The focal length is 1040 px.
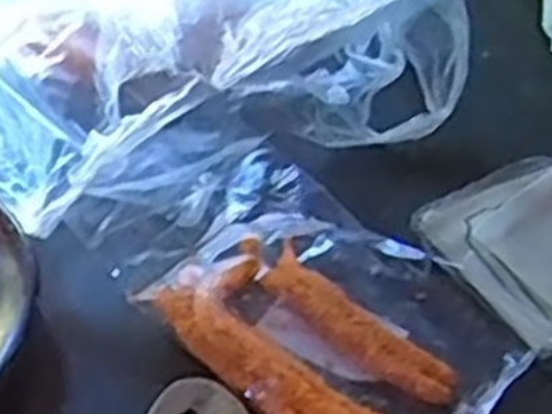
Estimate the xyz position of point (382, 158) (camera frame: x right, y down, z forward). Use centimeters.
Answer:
(6.6, -3.0, 64.3)

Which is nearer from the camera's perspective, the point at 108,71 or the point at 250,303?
the point at 250,303

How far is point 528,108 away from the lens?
67.5cm

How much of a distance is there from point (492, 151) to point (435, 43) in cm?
8.0

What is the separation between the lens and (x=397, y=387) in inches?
20.52

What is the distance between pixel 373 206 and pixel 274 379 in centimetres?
14.9

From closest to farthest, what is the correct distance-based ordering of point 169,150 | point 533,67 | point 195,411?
point 195,411, point 169,150, point 533,67

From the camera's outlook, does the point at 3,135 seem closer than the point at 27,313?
No

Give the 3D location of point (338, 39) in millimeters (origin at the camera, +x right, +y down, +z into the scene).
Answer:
(40, -106, 659)

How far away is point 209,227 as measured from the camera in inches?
22.73

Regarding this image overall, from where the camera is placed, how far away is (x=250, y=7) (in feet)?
2.301

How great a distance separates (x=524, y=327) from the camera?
0.544 m

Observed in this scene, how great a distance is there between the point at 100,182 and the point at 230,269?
3.82 inches

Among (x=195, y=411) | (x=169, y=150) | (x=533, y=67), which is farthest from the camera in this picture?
(x=533, y=67)

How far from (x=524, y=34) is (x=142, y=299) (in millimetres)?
350

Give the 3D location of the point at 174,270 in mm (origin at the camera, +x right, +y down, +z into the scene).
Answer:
(-53, 33, 550)

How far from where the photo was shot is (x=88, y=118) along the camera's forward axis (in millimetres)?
597

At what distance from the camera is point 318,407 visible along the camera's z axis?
0.496 meters

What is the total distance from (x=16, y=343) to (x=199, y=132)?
0.606ft

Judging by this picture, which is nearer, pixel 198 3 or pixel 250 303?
pixel 250 303

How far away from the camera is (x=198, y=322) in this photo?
526 mm

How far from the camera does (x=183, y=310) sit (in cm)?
53.1

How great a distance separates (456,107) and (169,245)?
20.7 cm
